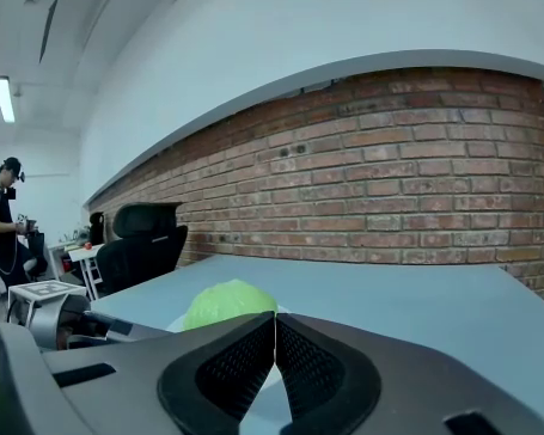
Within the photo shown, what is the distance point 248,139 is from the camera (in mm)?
762

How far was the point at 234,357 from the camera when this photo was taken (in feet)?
0.225

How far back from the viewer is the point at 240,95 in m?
0.598

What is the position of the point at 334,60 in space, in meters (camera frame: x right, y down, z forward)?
(0.185, -0.477, 0.429)

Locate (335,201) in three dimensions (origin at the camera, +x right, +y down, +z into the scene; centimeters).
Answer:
(22.4, -5.8, 61.5)

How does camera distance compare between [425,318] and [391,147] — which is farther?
[391,147]

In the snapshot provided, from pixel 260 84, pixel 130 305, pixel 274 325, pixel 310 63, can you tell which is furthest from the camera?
pixel 260 84

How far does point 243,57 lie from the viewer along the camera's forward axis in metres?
0.573

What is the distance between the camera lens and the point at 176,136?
0.876m

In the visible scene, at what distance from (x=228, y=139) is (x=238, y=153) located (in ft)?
0.323

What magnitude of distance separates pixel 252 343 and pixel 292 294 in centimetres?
40.5

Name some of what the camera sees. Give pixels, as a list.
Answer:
- person (5, 231)
- cabbage (227, 302)

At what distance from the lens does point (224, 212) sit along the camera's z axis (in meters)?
0.875

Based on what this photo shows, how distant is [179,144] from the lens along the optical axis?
3.275 ft

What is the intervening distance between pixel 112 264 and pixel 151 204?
0.920 ft

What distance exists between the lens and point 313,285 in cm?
49.2

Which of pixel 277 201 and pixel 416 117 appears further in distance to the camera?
pixel 277 201

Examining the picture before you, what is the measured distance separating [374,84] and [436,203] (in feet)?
1.484
